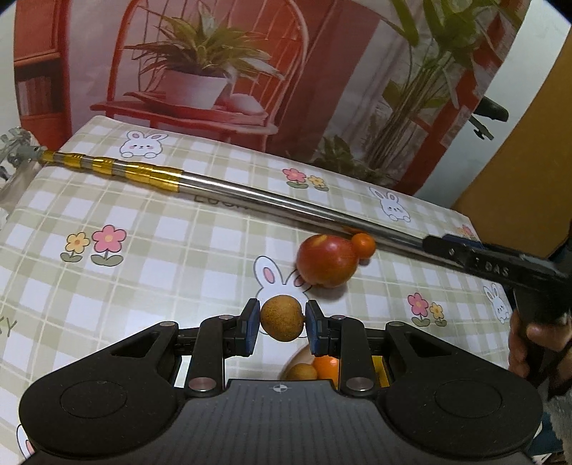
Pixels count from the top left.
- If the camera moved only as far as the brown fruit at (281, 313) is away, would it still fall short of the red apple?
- Yes.
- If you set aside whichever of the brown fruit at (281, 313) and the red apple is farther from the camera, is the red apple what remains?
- No.
